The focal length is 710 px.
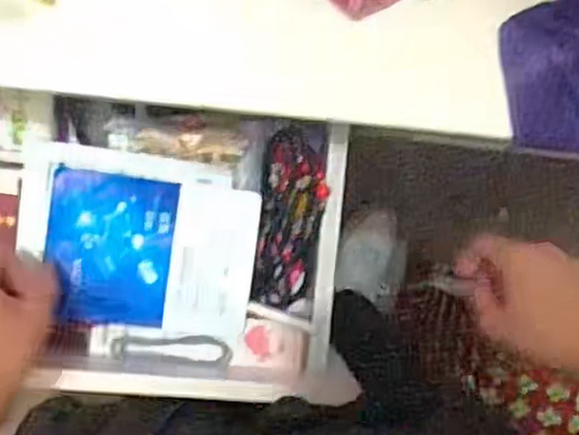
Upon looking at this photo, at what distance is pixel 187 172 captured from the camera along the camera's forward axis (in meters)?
0.59

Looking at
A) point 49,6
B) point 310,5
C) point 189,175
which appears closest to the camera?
point 49,6

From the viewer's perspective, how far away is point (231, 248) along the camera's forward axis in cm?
57.7

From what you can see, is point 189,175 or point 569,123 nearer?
point 569,123

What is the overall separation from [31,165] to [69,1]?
139 mm

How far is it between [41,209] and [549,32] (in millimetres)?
412

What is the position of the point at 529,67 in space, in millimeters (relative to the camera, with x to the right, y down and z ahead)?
(179, -112, 532)

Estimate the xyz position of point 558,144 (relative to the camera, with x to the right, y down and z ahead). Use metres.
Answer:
(0.202, -0.055, 0.537)

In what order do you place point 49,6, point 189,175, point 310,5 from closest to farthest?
1. point 49,6
2. point 310,5
3. point 189,175

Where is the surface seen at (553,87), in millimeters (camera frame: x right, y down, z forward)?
(198, -98, 534)

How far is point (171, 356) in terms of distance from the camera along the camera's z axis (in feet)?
1.94

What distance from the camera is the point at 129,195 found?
565 millimetres

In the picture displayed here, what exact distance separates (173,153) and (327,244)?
14.9 centimetres

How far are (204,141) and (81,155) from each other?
0.329ft

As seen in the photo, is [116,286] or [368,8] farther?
[116,286]

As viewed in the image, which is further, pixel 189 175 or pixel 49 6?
pixel 189 175

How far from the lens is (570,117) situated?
1.752 feet

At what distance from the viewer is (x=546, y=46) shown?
1.735 ft

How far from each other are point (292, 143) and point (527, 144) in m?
0.19

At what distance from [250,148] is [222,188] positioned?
0.05 metres

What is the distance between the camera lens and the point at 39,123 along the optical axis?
59.7 cm

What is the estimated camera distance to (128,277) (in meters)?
0.57

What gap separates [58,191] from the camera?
0.55 metres
